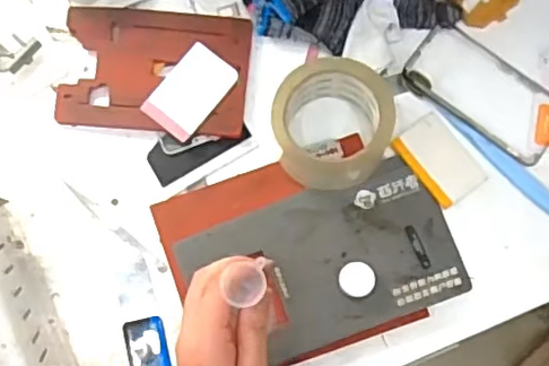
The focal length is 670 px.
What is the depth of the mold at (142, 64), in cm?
60.4
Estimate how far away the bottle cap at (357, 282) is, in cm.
55.9
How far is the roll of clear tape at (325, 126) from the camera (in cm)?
56.1
